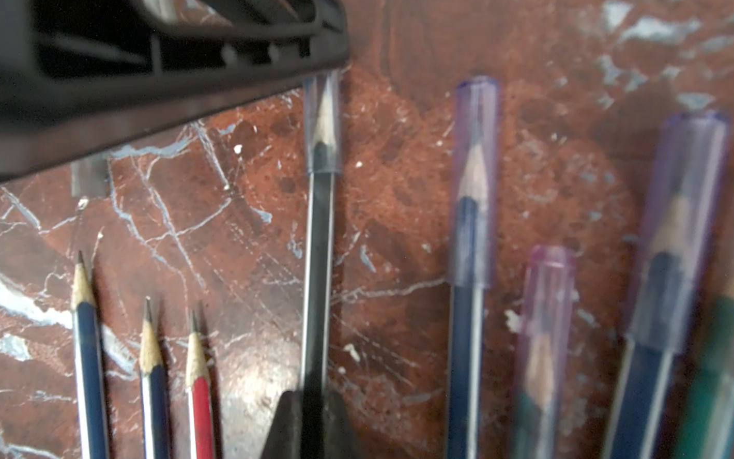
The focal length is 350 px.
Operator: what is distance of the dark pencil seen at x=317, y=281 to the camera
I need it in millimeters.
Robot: 93 mm
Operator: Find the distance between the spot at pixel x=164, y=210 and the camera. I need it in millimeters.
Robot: 103 mm
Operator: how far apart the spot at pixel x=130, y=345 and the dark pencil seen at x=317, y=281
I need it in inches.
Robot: 2.7 in
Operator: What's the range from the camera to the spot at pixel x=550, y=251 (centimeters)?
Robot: 8.7 cm
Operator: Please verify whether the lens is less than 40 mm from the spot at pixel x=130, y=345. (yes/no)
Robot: No
